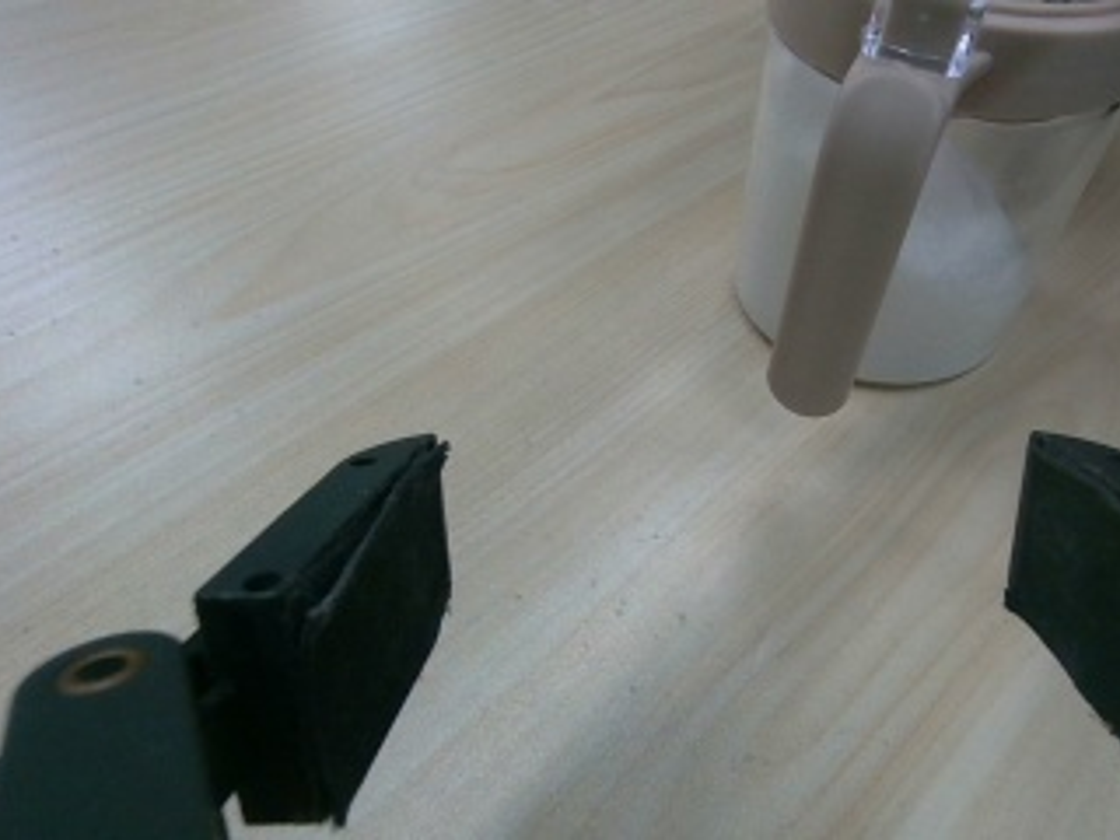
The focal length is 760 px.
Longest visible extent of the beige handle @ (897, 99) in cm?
roughly 6.8 cm

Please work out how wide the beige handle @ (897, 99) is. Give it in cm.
roughly 1.7 cm

